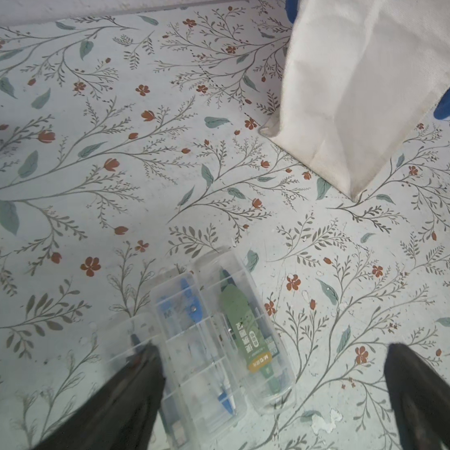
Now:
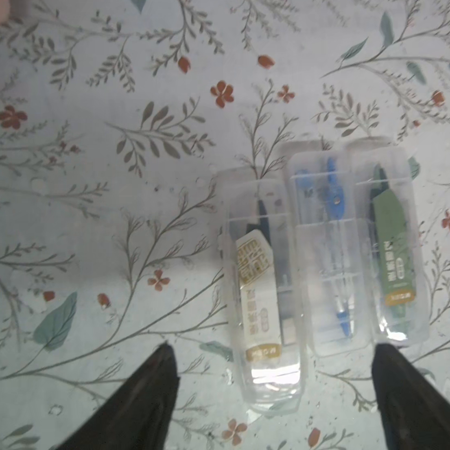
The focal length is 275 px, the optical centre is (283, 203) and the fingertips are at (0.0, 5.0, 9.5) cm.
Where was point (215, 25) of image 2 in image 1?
[76, 221]
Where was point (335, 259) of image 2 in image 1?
[204, 354]
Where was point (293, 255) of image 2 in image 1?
[168, 367]
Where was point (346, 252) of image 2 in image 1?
[211, 344]
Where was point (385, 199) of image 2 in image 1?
[227, 292]
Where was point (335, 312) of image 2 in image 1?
[216, 398]
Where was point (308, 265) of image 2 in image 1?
[184, 368]
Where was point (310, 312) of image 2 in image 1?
[198, 408]
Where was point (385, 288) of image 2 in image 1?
[247, 359]
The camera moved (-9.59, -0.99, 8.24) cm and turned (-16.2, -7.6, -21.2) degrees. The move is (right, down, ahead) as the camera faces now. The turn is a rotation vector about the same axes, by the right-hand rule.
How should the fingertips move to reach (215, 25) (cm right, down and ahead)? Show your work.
Same point in image 1: (76, 221)
Lens distortion: small
Corrected for the turn = (76, 221) rotated by (16.2, 7.6, 21.2) degrees = (139, 77)
Disparity in x = 139 - 215 = -76 px
Pixels from centre = 139 - 283 = -144 px
Depth = (focal length × move right - pixels from centre × move ahead) / disparity = (275 × (-9.59) - (-144) × 8.24) / (-76) = (-2637.25 - (-1186.56)) / (-76) = -1450.69 / (-76) = 19.1 cm
Right of the camera ≈ -4.7 cm
Down from the camera ≈ -11.6 cm
From the fingertips = (right, down, depth) - fingertips = (-4.7, -11.6, 19.1) - (0.0, 5.0, 9.5) = (-4.7, -16.6, 9.6) cm
If I closed now, would that point be between the fingertips? no
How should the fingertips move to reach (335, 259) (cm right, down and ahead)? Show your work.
Same point in image 1: (204, 354)
Lens distortion: small
Corrected for the turn = (204, 354) rotated by (16.2, 7.6, 21.2) degrees = (217, 236)
Disparity in x = 217 - 335 = -118 px
Pixels from centre = 217 - 283 = -66 px
Depth = (focal length × move right - pixels from centre × move ahead) / disparity = (275 × (-9.59) - (-66) × 8.24) / (-118) = (-2637.25 - (-543.84)) / (-118) = -2093.41 / (-118) = 17.7 cm
Right of the camera ≈ 3.4 cm
Down from the camera ≈ 3.4 cm
From the fingertips = (right, down, depth) - fingertips = (3.4, 3.4, 17.7) - (0.0, 5.0, 9.5) = (3.4, -1.6, 8.2) cm
If I closed now, would that point be between the fingertips? no
